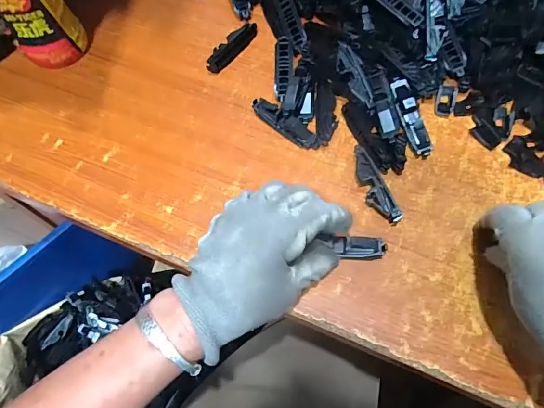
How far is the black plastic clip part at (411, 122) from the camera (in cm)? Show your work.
Endpoints: (397, 77), (424, 157)
Physical size ≈ 8.2 cm
Apparent size = √((424 − 397)² + (157 − 77)²) = 84 px
Focal length ≈ 390 px
Depth = focal length × physical size ÷ apparent size = 390 × 8.2 ÷ 84 = 38.1 cm
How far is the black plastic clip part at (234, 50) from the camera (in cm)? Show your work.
Endpoints: (207, 69), (256, 23)
Physical size ≈ 7.6 cm
Apparent size = √((256 − 207)² + (69 − 23)²) = 67 px
Depth = focal length × physical size ÷ apparent size = 390 × 7.6 ÷ 67 = 44.2 cm
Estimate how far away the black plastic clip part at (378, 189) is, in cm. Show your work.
Endpoints: (354, 147), (396, 223)
Physical size ≈ 8.0 cm
Apparent size = √((396 − 354)² + (223 − 147)²) = 87 px
Depth = focal length × physical size ÷ apparent size = 390 × 8.0 ÷ 87 = 35.9 cm
